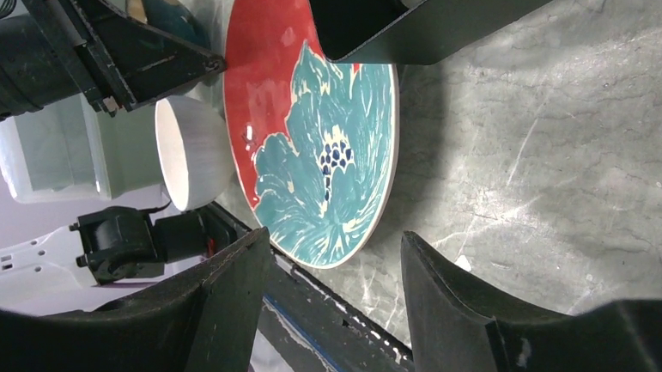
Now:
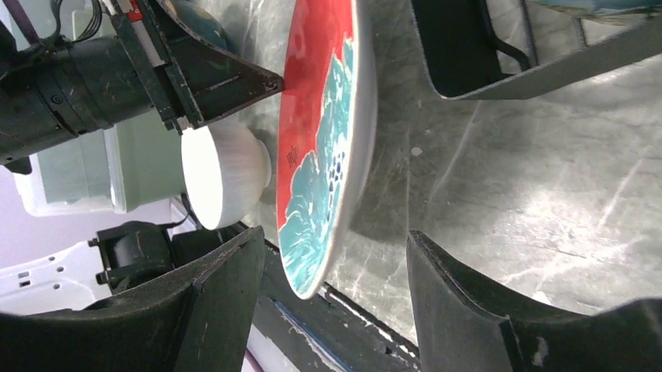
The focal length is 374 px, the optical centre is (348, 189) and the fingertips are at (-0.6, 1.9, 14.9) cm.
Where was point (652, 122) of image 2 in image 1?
[543, 82]
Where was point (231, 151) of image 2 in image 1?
[195, 134]
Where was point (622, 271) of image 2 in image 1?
[526, 229]
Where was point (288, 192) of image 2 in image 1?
[253, 171]
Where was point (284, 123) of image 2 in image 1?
[234, 104]
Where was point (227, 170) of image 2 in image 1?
[191, 152]
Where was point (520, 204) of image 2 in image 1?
[442, 171]
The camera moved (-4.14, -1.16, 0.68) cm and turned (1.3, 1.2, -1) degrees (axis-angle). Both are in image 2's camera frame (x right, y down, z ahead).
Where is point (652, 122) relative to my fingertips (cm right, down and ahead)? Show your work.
Same point in image 1: (543, 82)
Lens distortion: small
With the camera's turn undone = (543, 82) rotated by (-1.3, -1.2, 1) degrees = (534, 95)
Parallax in x = 534 - 652 = -118 px
Pixels from centre = 534 - 348 = 186 px
Depth = (focal length * move right - pixels from centre * move ahead) / parallax = (374 * (-4.14) - 186 * 0.68) / (-118) = (-1548.36 - 126.48) / (-118) = -1674.84 / (-118) = 14.2 cm
Right of the camera: about 11.7 cm
Down from the camera: about -2.6 cm
From the fingertips = (right, down, depth) - fingertips = (11.7, -2.6, 14.2) - (-0.6, 1.9, 14.9) = (12.3, -4.5, -0.7) cm
Between the fingers? no
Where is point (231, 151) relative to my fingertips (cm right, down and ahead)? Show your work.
Same point in image 1: (195, 134)
Lens distortion: small
With the camera's turn undone = (195, 134) rotated by (-1.3, -1.2, 1) degrees = (187, 139)
Parallax in x = 187 - 231 = -44 px
Pixels from centre = 187 - 348 = -161 px
Depth = (focal length * move right - pixels from centre * move ahead) / parallax = (374 * (-4.14) - (-161) * 0.68) / (-44) = (-1548.36 - (-109.48)) / (-44) = -1438.88 / (-44) = 32.7 cm
Right of the camera = (x - centre x) * depth / focal length = (231 - 348) * 32.7 / 374 = -10.2 cm
Down from the camera = (y - centre y) * depth / focal length = (151 - 189) * 32.7 / 374 = -3.3 cm
From the fingertips = (right, down, depth) - fingertips = (-10.2, -3.3, 32.7) - (-0.6, 1.9, 14.9) = (-9.6, -5.2, 17.8) cm
Between the fingers? no
